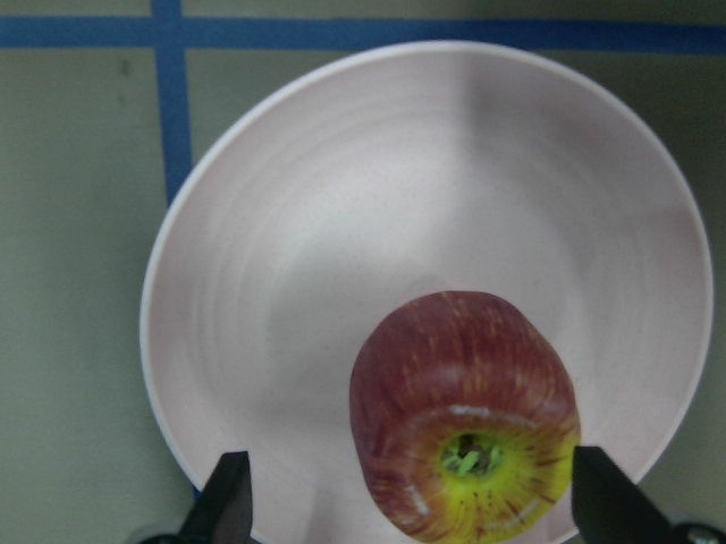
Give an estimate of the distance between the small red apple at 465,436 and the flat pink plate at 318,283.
around 80mm
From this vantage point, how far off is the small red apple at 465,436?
around 143mm
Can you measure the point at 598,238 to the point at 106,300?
around 185mm
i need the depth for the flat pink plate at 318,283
around 196mm
